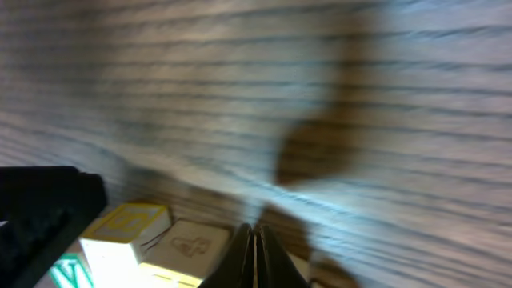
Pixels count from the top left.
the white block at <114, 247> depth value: 109 mm
